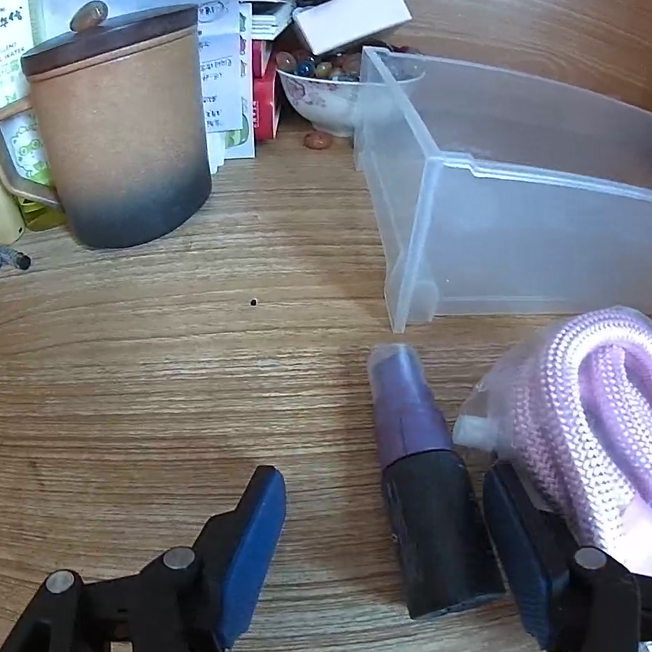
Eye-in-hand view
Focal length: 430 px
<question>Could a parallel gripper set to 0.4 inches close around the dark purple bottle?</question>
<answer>no</answer>
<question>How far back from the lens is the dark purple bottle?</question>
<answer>around 3.6 inches</answer>
